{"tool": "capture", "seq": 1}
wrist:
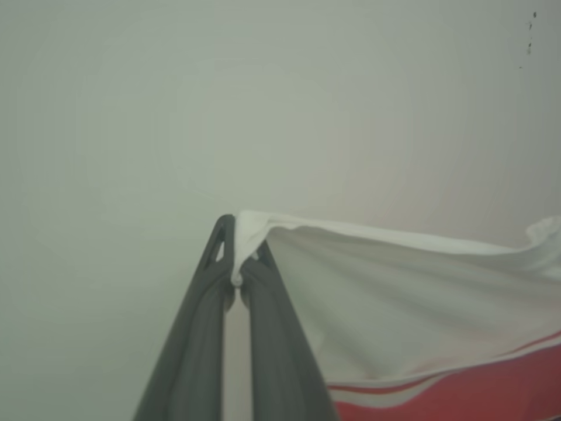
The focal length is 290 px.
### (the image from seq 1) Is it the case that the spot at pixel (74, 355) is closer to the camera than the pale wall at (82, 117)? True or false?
false

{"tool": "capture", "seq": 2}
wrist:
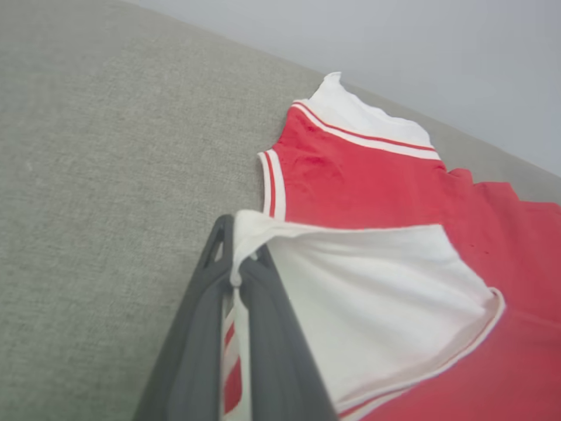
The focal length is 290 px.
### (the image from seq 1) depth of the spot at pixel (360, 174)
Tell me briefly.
The spot at pixel (360, 174) sits about 0.264 m away.

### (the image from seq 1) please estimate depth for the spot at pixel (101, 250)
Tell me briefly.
The spot at pixel (101, 250) sits about 0.238 m away.

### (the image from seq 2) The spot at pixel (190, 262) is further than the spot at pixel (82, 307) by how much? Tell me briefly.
About 0.033 m further away.

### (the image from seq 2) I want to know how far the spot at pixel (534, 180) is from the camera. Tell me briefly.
Depth: 0.436 m.

